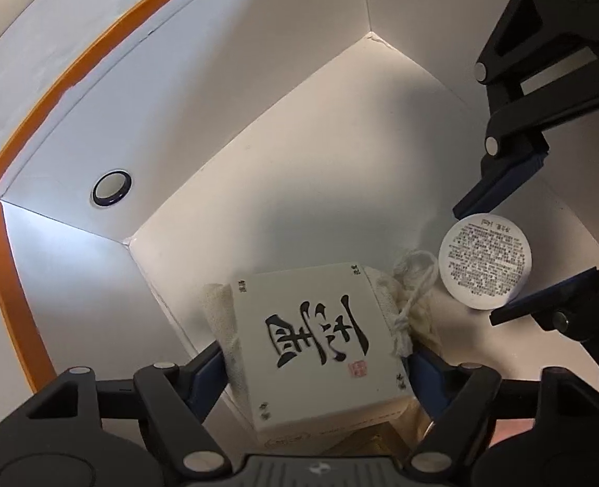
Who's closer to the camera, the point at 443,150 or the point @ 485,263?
point @ 485,263
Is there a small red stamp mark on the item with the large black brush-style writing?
Yes, there is a small red seal mark near the writing.
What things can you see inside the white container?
A square box with calligraphy, a cream cloth bag with a cord, and a round white labelled item.
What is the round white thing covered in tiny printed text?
It looks like the end of a small round container, with a label of fine print.
